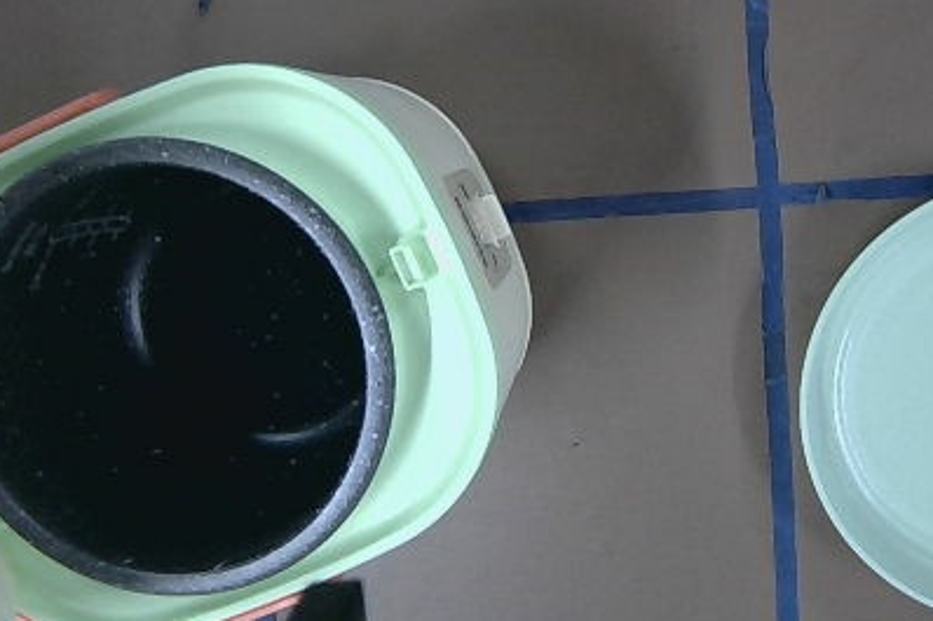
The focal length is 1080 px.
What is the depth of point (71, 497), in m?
0.355
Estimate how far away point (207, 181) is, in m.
0.407
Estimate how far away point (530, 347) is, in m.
0.499
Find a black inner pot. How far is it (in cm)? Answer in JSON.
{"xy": [165, 350], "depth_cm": 43.0}
